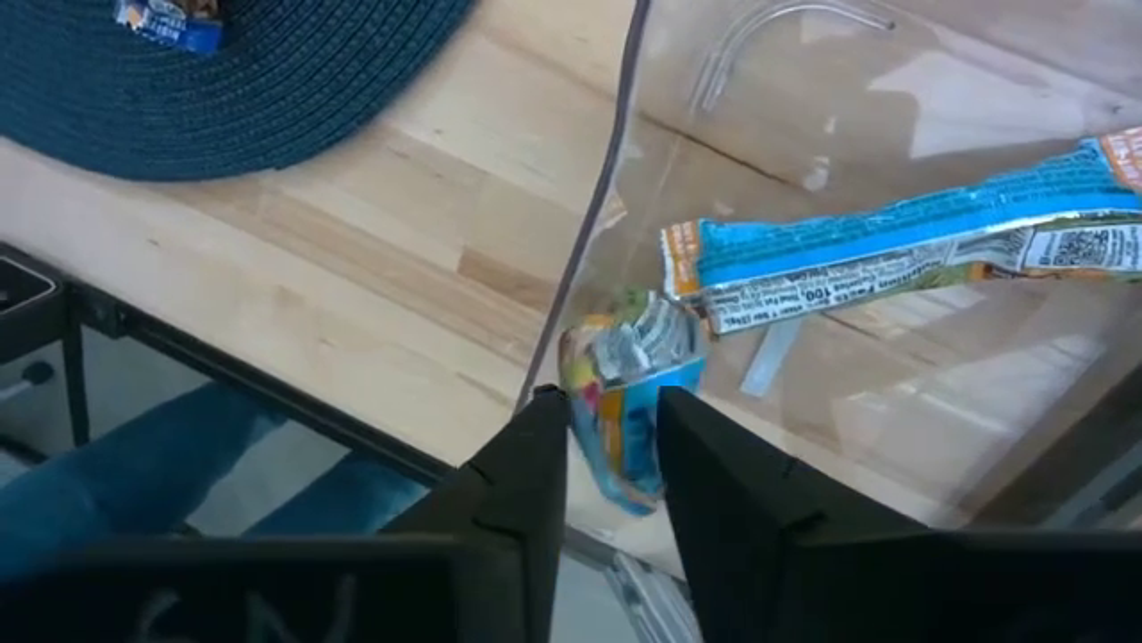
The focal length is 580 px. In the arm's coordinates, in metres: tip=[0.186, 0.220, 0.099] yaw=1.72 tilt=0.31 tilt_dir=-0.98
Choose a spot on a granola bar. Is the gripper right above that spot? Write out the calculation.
Granola bar: pixel (614, 438)
Where the gripper would land: (624, 415)
Error right in the image ~ 0.000 m
Error up in the image ~ -0.001 m
Image right, in the arm's axes = (cos(yaw), sin(yaw)) = (cos(1.72), sin(1.72)) = (-0.149, 0.989)
Image up, in the arm's axes = (-sin(yaw), cos(yaw)) = (-0.989, -0.149)
Move = error right * image right + error up * image up = 0.000 * (-0.149, 0.989) + (-0.001) * (-0.989, -0.149) = (0.001, 0.000) m
Goal = tip + move = (0.186, 0.220) + (0.001, 0.000) = (0.187, 0.220) m
Distance to move = sqrt(0.001**2 + 0.000**2) = 0.001 m
Lined up (within 0.02 m)? 0.001 < 0.02, so yes
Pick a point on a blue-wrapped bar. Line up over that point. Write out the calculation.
Blue-wrapped bar: pixel (910, 250)
Where the gripper would land: (624, 415)
Error right in the image ~ 0.062 m
Error up in the image ~ 0.011 m
Image right, in the arm's axes = (cos(yaw), sin(yaw)) = (cos(1.72), sin(1.72)) = (-0.149, 0.989)
Image up, in the arm's axes = (-sin(yaw), cos(yaw)) = (-0.989, -0.149)
Move = error right * image right + error up * image up = 0.062 * (-0.149, 0.989) + 0.011 * (-0.989, -0.149) = (-0.020, 0.060) m
Goal = tip + move = (0.186, 0.220) + (-0.020, 0.060) = (0.166, 0.280) m
Distance to move = sqrt((-0.020)**2 + 0.060**2) = 0.063 m
Lined up to begin with (within 0.02 m)? 0.063 >= 0.02, so no
